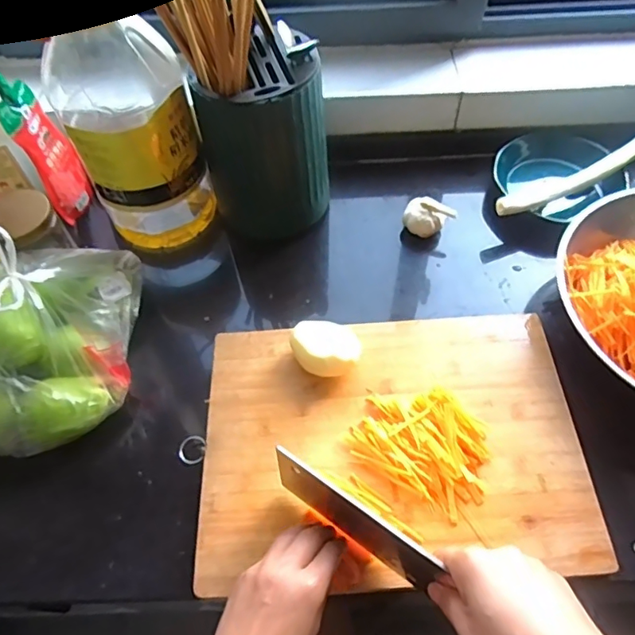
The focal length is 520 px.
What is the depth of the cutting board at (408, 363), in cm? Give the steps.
Edges: (194, 555), (609, 530)
Real size ≈ 41.5 cm
Size in pixels = √((609 - 194)² + (555 - 530)²) = 416 px
Depth = focal length · real size / size in pixels = 520 · 41.5 / 416 = 51.9 cm
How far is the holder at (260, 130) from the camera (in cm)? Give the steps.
Edges: (255, 24), (284, 239)
Real size ≈ 26.5 cm
Size in pixels = √((284 - 255)² + (239 - 24)²) = 217 px
Depth = focal length · real size / size in pixels = 520 · 26.5 / 217 = 63.5 cm
